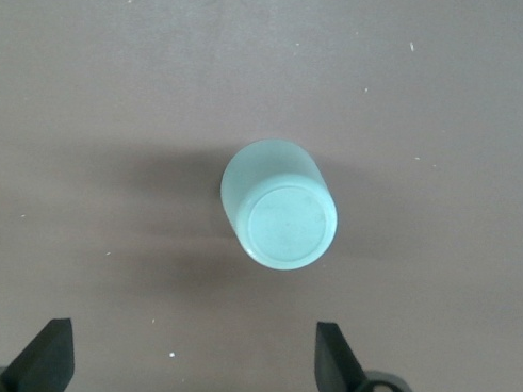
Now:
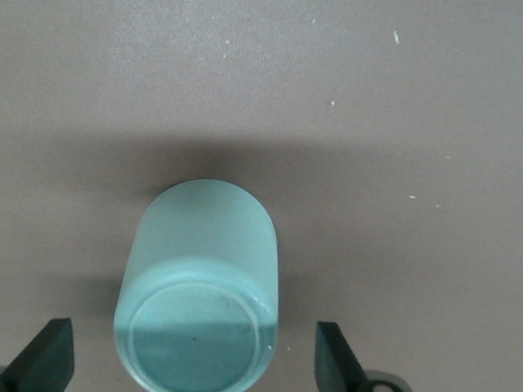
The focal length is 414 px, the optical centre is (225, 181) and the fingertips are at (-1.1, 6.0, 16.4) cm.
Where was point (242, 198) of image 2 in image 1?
[299, 150]
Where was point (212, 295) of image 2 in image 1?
[300, 196]
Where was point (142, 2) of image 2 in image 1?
[241, 14]
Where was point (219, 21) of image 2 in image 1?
[293, 30]
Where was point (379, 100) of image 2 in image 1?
[398, 89]
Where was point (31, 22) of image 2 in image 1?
[164, 24]
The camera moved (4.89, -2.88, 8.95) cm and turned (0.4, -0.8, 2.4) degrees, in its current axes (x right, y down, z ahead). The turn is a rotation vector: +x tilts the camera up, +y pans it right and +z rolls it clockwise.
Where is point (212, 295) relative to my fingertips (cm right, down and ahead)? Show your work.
Same point in image 1: (300, 196)
Lens distortion: small
Corrected for the turn = (300, 196) rotated by (-0.4, 0.8, -2.4) degrees = (307, 196)
Shift in y = 196 - 295 = -99 px
Pixels from centre = 196 - 181 = 15 px
Depth = (focal length · move down - pixels from centre · move ahead) / shift = (414 · (-2.88) - 15 · 8.95) / (-99) = (-1192.32 - 134.25) / (-99) = -1326.57 / (-99) = 13.4 cm
Right of the camera = (x - centre x) · depth / focal length = (212 - 225) · 13.4 / 414 = -0.4 cm
Down from the camera = (y - centre y) · depth / focal length = (295 - 181) · 13.4 / 414 = 3.7 cm
From the fingertips = (right, down, depth) - fingertips = (-0.4, 3.7, 13.4) - (-1.1, 6.0, 16.4) = (0.7, -2.3, -3.0) cm
If I closed now, would that point be between the fingertips? no
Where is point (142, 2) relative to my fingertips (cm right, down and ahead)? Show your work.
Same point in image 1: (241, 14)
Lens distortion: small
Corrected for the turn = (241, 14) rotated by (-0.4, 0.8, -2.4) degrees = (240, 17)
Shift in x = 240 - 142 = 98 px
Pixels from centre = 240 - 225 = 15 px
Depth = (focal length · move right - pixels from centre · move ahead) / shift = (414 · 4.89 - 15 · 8.95) / 98 = (2024.46 - 134.25) / 98 = 1890.21 / 98 = 19.3 cm
Right of the camera = (x - centre x) · depth / focal length = (142 - 225) · 19.3 / 414 = -3.9 cm
Down from the camera = (y - centre y) · depth / focal length = (2 - 181) · 19.3 / 414 = -8.3 cm
From the fingertips = (right, down, depth) - fingertips = (-3.9, -8.3, 19.3) - (-1.1, 6.0, 16.4) = (-2.8, -14.3, 2.9) cm
If I closed now, would that point be between the fingertips? no
